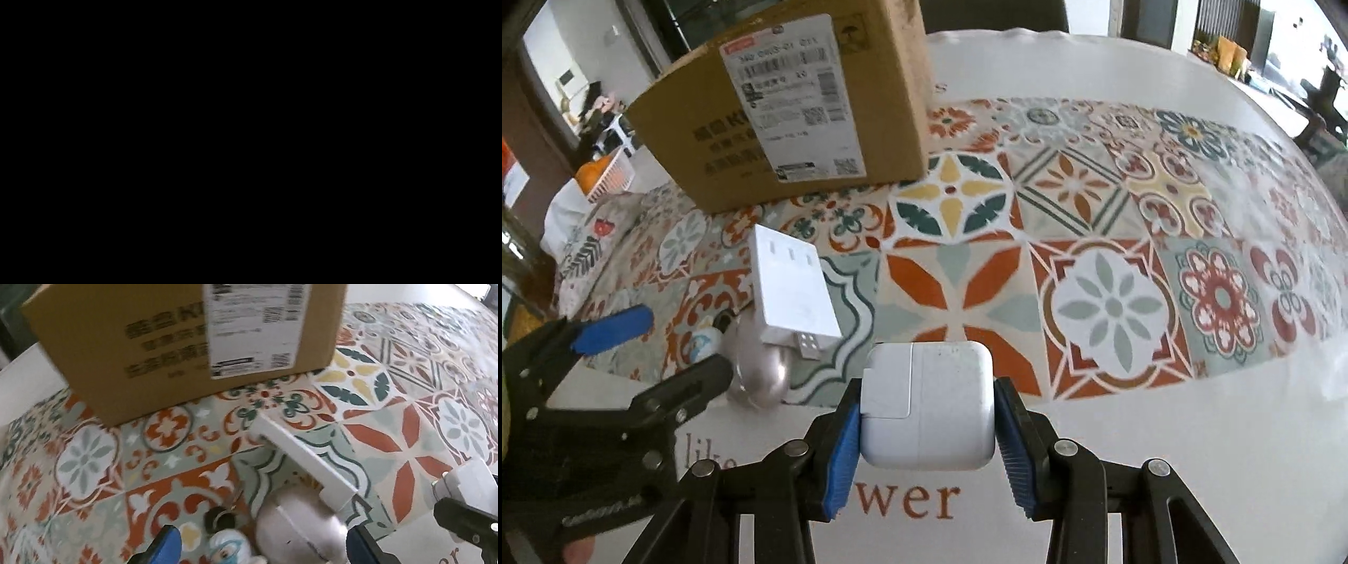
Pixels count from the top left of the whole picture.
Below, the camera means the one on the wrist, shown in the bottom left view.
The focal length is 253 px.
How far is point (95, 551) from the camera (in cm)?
16.1
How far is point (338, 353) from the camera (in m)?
0.250
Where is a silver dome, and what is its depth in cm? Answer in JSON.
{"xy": [302, 543], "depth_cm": 13.4}
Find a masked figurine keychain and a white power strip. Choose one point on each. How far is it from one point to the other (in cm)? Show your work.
Masked figurine keychain: pixel (244, 562), depth ≈ 13.6 cm
White power strip: pixel (307, 462), depth ≈ 14.1 cm
Difference in the image plane ≈ 6.8 cm
Depth difference = 14.1 - 13.6 = 0.5 cm
Total distance = √(difference in the image plane² + depth difference²) = √(6.8² + 0.5²) = 6.8 cm
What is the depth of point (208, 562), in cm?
15.8
